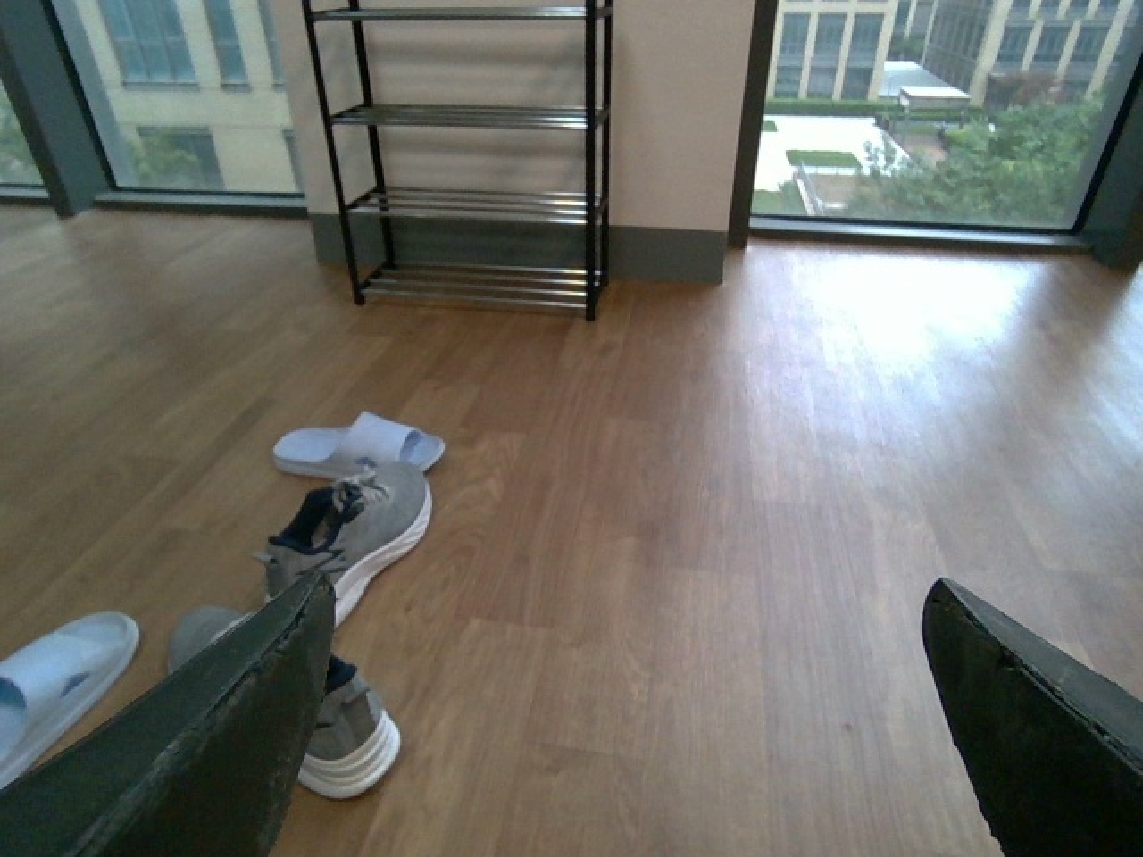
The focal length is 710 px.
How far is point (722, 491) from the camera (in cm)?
94.7
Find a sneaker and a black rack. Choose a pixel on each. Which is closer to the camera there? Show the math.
Sneaker: at (375, 536), depth: about 78.2 cm
Black rack: at (558, 286), depth: about 156.8 cm
Depths: 78.2 < 156.8
Closer to the camera: sneaker
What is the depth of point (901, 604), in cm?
77.5
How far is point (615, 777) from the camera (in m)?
0.61
